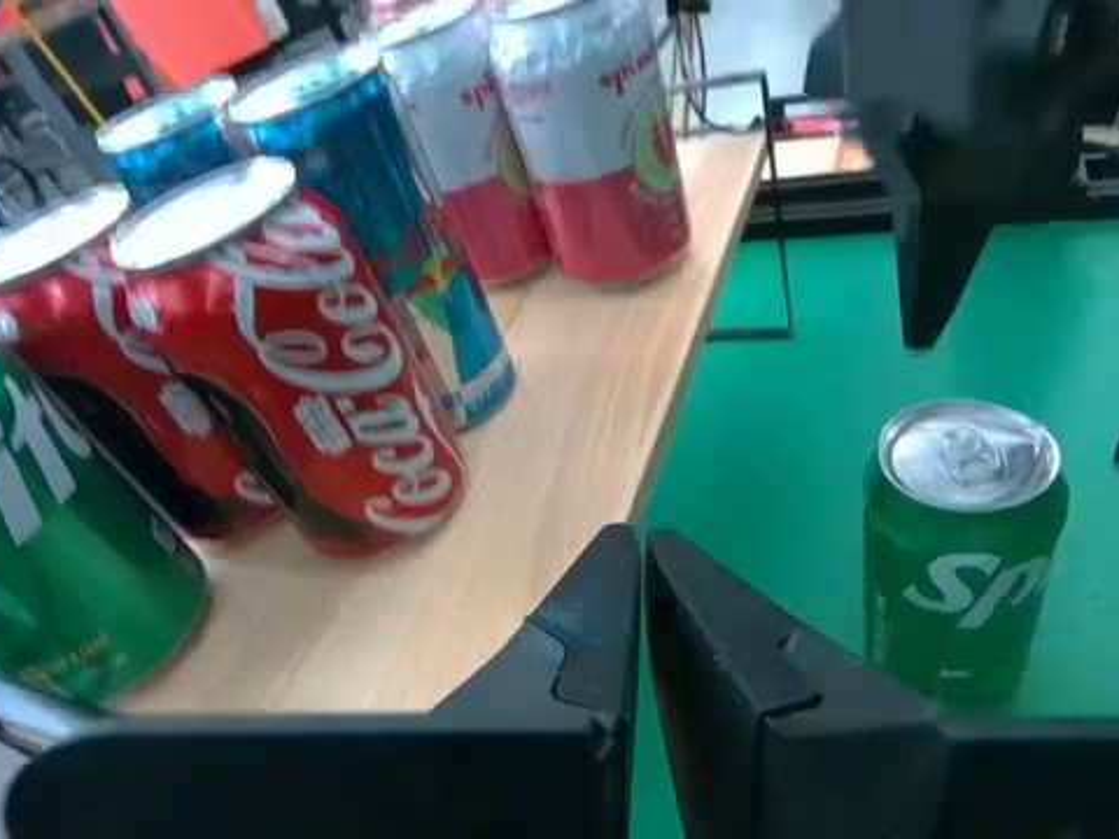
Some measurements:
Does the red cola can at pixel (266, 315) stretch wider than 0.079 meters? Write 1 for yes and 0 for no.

0

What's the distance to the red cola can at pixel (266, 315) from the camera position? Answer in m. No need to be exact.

0.20 meters

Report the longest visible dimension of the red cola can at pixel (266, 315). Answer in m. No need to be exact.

0.13 meters

